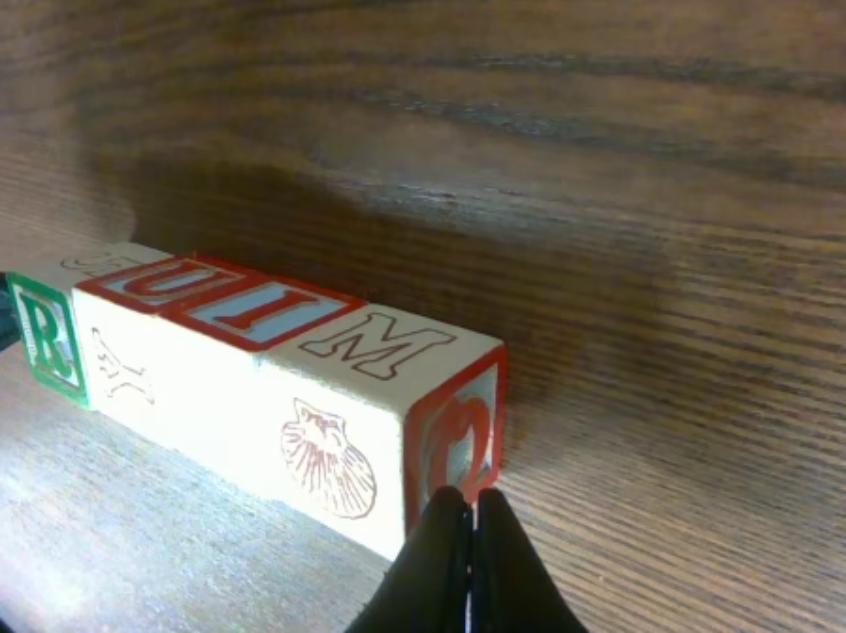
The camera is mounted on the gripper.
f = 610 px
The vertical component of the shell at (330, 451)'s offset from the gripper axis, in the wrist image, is 0.8 cm up.
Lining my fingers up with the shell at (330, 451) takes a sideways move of 2.1 cm to the left.
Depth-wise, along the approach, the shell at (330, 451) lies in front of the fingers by 0.5 cm.
